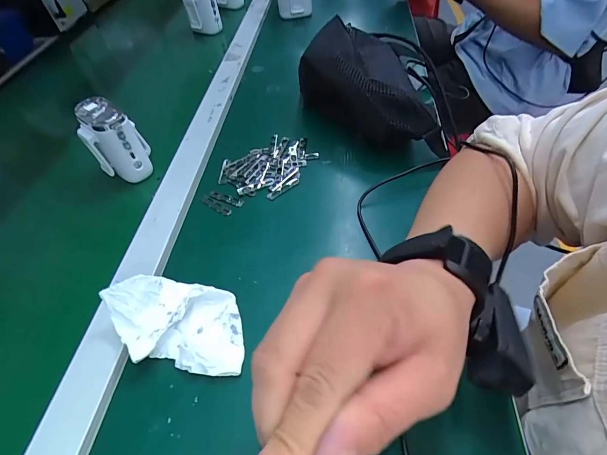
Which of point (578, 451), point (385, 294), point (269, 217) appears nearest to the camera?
point (385, 294)

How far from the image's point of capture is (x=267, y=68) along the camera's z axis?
598 millimetres

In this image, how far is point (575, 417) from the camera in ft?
0.598

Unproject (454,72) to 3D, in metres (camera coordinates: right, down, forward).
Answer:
(0.365, -0.373, 0.835)

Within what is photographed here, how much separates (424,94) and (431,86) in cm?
1.3

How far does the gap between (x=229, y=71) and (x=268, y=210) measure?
0.333m

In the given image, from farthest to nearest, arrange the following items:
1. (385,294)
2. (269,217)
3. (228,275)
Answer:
(269,217)
(228,275)
(385,294)

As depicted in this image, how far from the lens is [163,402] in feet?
0.871

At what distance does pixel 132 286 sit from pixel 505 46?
84.1cm

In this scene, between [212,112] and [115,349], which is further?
[212,112]

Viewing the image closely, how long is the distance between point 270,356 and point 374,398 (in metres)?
0.041

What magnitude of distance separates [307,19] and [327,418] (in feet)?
2.564

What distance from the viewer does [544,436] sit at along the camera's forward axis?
0.671ft

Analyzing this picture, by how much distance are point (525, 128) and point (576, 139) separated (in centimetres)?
5.5

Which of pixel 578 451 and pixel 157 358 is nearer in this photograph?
pixel 578 451

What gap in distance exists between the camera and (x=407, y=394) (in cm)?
13.0

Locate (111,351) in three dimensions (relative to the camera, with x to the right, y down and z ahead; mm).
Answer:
(-157, 102, 290)

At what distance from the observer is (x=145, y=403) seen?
266mm

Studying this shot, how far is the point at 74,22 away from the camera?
0.815 m

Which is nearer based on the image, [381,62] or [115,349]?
[115,349]

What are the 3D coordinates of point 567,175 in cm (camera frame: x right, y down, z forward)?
(18.3, -3.6, 23.8)

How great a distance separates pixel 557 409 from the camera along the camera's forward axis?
19.6 centimetres

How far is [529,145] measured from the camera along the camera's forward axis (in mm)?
276
